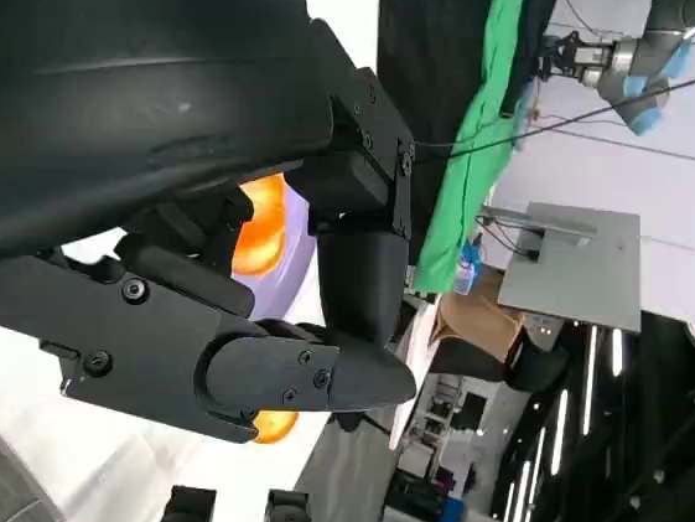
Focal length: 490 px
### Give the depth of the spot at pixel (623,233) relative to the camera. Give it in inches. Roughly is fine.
Close to 56 in.

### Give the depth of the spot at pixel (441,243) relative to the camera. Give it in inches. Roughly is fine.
Close to 37 in.

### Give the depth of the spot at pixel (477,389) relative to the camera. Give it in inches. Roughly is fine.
Close to 212 in.

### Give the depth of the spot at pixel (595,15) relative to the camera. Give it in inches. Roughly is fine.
Close to 71 in.

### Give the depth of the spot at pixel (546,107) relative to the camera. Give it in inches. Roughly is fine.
Close to 79 in.

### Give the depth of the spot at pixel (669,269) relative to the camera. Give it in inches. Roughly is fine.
Close to 83 in.

